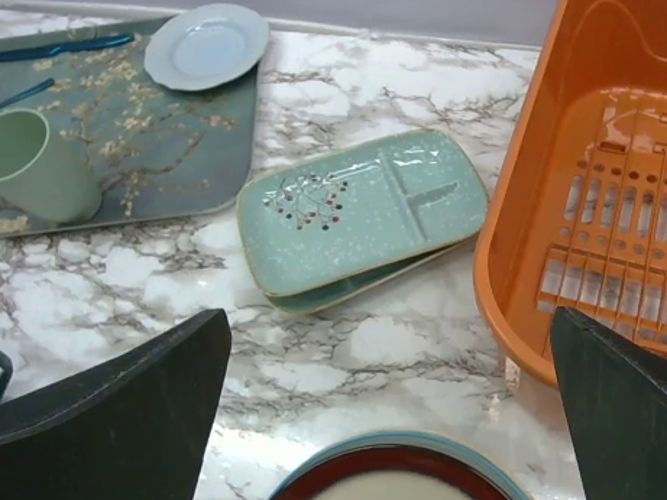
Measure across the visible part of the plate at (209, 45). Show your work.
Physical size: about 15.1 cm
Edge pixels: (145, 67), (268, 26)
Size in pixels = sqrt((268 - 145)^2 + (67 - 26)^2) = 130 px
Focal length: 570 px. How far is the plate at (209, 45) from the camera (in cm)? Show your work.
Depth = focal length * physical size / size in pixels = 570 * 15.1 / 130 = 66.2 cm
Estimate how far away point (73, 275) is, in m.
0.55
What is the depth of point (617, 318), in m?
0.46
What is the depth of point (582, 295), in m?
0.47
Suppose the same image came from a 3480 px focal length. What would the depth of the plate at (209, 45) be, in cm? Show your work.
Depth = focal length * physical size / size in pixels = 3480 * 15.1 / 130 = 404.2 cm
